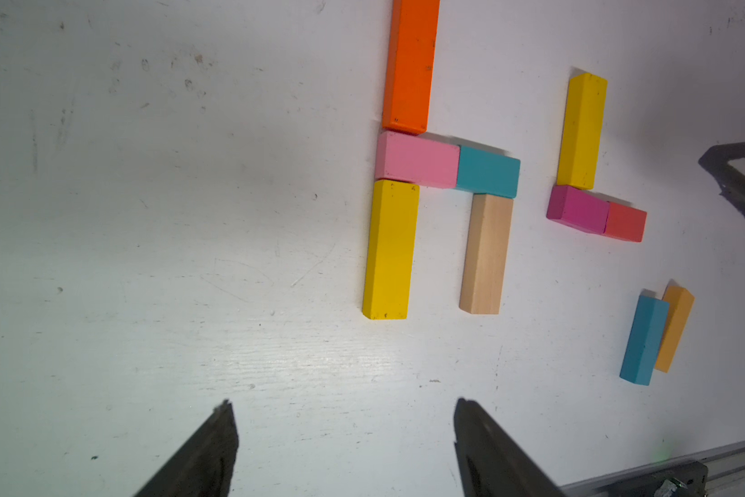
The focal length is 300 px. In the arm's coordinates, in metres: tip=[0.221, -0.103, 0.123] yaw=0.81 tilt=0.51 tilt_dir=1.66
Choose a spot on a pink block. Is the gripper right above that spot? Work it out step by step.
Pink block: at (417, 161)
Spot straight below the gripper: (292, 310)
Gap right in the picture ~ 0.083 m
Gap up in the picture ~ 0.093 m
Picture right, in the arm's axes = (cos(yaw), sin(yaw)) = (cos(0.81), sin(0.81)) = (0.689, 0.724)
Picture up, in the arm's axes = (-sin(yaw), cos(yaw)) = (-0.724, 0.689)
Move = gap right * picture right + gap up * picture up = 0.083 * (0.689, 0.724) + 0.093 * (-0.724, 0.689) = (-0.010, 0.124) m
New position = tip + move = (0.221, -0.103) + (-0.010, 0.124) = (0.211, 0.021) m
Length of the move = sqrt((-0.010)**2 + 0.124**2) = 0.124 m
Lined up (within 0.02 m)? 0.124 >= 0.02, so no
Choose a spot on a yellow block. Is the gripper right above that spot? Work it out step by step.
Yellow block: at (396, 196)
Spot straight below the gripper: (292, 310)
Gap right in the picture ~ 0.067 m
Gap up in the picture ~ 0.070 m
Picture right, in the arm's axes = (cos(yaw), sin(yaw)) = (cos(0.81), sin(0.81)) = (0.689, 0.724)
Picture up, in the arm's axes = (-sin(yaw), cos(yaw)) = (-0.724, 0.689)
Move = gap right * picture right + gap up * picture up = 0.067 * (0.689, 0.724) + 0.070 * (-0.724, 0.689) = (-0.005, 0.097) m
New position = tip + move = (0.221, -0.103) + (-0.005, 0.097) = (0.216, -0.006) m
Length of the move = sqrt((-0.005)**2 + 0.097**2) = 0.097 m
Lined up (within 0.02 m)? 0.097 >= 0.02, so no
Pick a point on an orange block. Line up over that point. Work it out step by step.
Orange block: at (408, 66)
Spot straight below the gripper: (292, 310)
Gap right in the picture ~ 0.076 m
Gap up in the picture ~ 0.150 m
Picture right, in the arm's axes = (cos(yaw), sin(yaw)) = (cos(0.81), sin(0.81)) = (0.689, 0.724)
Picture up, in the arm's axes = (-sin(yaw), cos(yaw)) = (-0.724, 0.689)
Move = gap right * picture right + gap up * picture up = 0.076 * (0.689, 0.724) + 0.150 * (-0.724, 0.689) = (-0.056, 0.158) m
New position = tip + move = (0.221, -0.103) + (-0.056, 0.158) = (0.165, 0.055) m
Length of the move = sqrt((-0.056)**2 + 0.158**2) = 0.168 m
Lined up already (within 0.02 m)? 0.168 >= 0.02, so no
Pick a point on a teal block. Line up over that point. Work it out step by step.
Teal block: at (652, 310)
Spot straight below the gripper: (292, 310)
Gap right in the picture ~ 0.371 m
Gap up in the picture ~ -0.036 m
Picture right, in the arm's axes = (cos(yaw), sin(yaw)) = (cos(0.81), sin(0.81)) = (0.689, 0.724)
Picture up, in the arm's axes = (-sin(yaw), cos(yaw)) = (-0.724, 0.689)
Move = gap right * picture right + gap up * picture up = 0.371 * (0.689, 0.724) + (-0.036) * (-0.724, 0.689) = (0.282, 0.244) m
New position = tip + move = (0.221, -0.103) + (0.282, 0.244) = (0.503, 0.141) m
Length of the move = sqrt(0.282**2 + 0.244**2) = 0.373 m
Lined up already (within 0.02 m)? 0.373 >= 0.02, so no
